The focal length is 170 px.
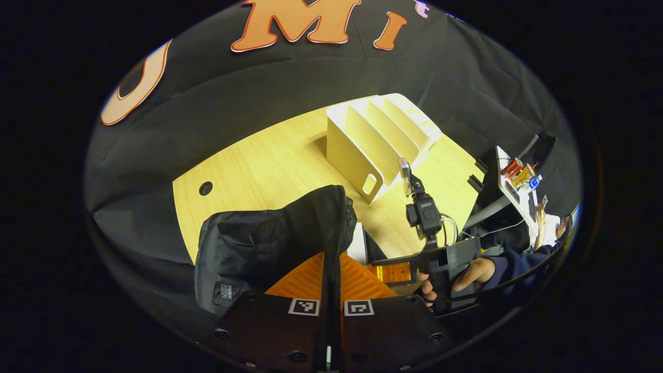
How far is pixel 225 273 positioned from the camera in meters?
0.25

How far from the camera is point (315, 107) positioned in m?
0.60

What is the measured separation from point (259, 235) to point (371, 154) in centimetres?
37.2

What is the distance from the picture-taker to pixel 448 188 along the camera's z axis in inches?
19.67

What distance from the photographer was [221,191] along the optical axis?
0.43 meters

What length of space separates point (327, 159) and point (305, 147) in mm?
95

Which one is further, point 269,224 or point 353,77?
point 353,77

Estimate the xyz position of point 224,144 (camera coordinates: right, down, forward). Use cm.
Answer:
(-38.6, -19.1, 49.5)

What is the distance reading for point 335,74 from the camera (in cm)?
45.5

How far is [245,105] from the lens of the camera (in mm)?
411

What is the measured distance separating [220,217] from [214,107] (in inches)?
14.06

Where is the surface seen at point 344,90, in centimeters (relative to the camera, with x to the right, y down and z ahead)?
(5.8, -45.2, 55.2)

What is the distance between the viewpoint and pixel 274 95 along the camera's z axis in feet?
1.45

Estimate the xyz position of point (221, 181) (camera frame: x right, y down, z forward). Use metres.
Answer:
(-0.347, -0.032, 0.450)

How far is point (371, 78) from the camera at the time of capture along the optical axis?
507 millimetres

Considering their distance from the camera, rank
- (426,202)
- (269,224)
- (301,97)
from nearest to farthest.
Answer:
(426,202)
(269,224)
(301,97)

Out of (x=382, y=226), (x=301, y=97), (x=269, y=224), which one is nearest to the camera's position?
(x=269, y=224)

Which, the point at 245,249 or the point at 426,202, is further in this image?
the point at 245,249

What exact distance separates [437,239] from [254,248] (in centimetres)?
49.3

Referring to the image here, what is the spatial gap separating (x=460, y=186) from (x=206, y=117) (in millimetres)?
929

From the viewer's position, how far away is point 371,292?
0.08m

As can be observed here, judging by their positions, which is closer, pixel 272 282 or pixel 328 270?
pixel 328 270

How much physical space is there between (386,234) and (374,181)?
0.17m
